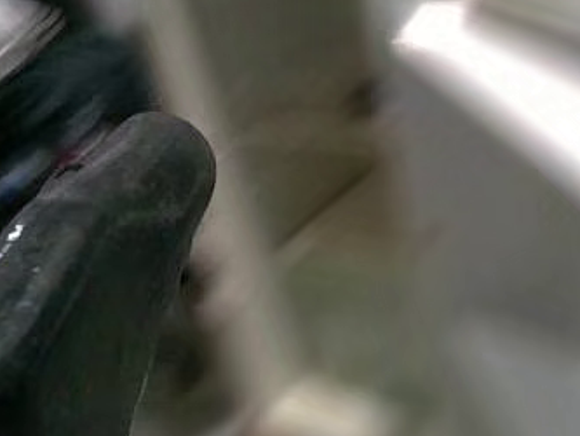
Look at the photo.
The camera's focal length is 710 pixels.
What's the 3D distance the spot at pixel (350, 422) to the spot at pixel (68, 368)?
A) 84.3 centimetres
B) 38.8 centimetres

A

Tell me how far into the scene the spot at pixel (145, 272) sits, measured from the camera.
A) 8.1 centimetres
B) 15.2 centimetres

A

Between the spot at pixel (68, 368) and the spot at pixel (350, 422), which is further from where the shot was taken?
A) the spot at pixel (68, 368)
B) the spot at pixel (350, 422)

B

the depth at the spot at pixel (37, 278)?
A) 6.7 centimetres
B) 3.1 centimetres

A

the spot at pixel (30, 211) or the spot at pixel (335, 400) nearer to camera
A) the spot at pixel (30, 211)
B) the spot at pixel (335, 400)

A

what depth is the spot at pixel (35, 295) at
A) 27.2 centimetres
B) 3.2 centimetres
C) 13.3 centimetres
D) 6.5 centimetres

D

